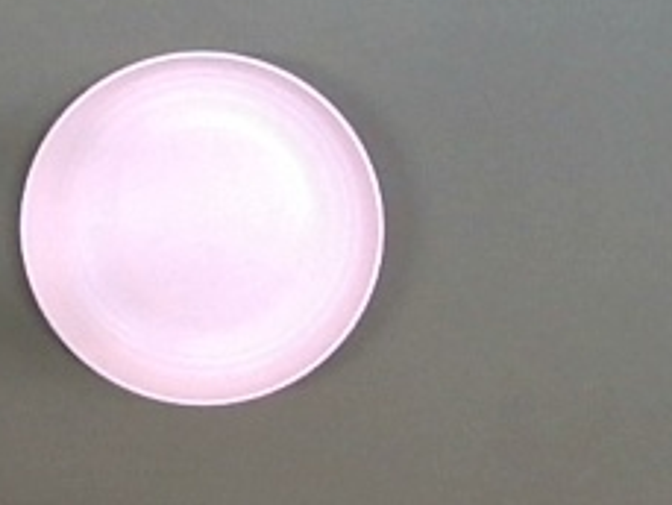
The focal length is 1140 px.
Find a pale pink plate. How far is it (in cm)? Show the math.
Pixel: (201, 227)
Edge pixels: (76, 355), (331, 99)
Span in the image = sqrt((331 - 76)**2 + (355 - 99)**2) = 361 px
True span ~ 19.9 cm
Distance = focal length * true span / span in the image = 1140 * 19.9 / 361 = 62.8 cm
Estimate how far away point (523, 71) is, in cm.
62.8
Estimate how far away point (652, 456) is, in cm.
66.5
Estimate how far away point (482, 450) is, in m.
0.663
